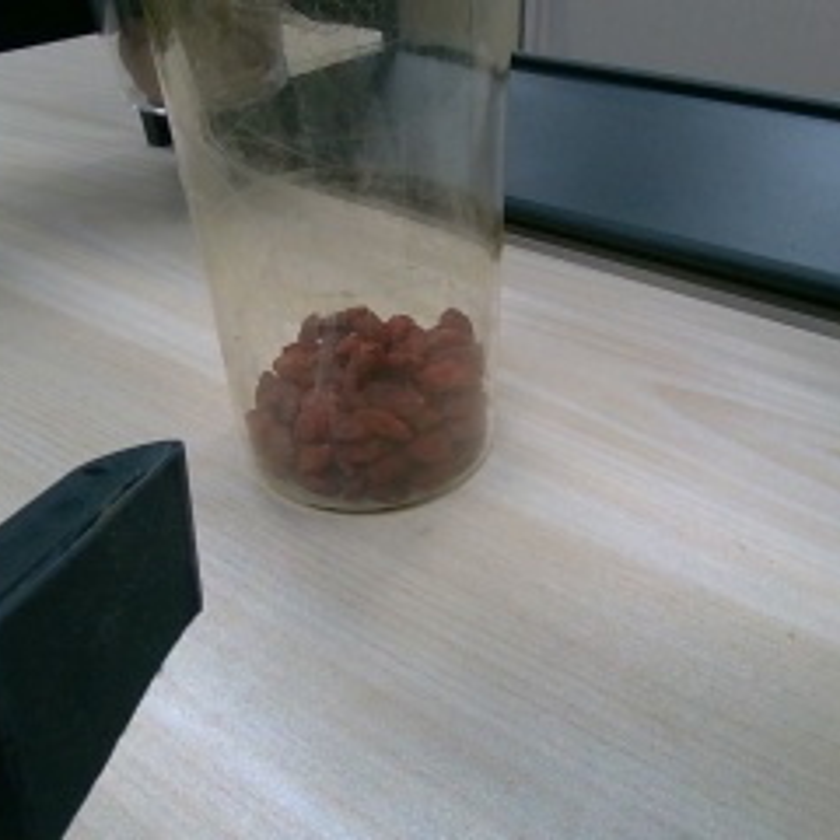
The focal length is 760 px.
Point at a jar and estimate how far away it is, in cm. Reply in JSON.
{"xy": [334, 96], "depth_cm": 12.7}
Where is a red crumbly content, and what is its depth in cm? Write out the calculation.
Pixel: (365, 418)
Opposite edges: (257, 406), (484, 406)
Apparent size = 484 - 257 = 227 px
Physical size ≈ 5.2 cm
Depth = focal length × physical size / apparent size = 760 × 5.2 / 227 = 17.4 cm
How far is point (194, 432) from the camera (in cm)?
20.2
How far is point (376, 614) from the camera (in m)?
0.157
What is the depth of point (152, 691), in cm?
14.3
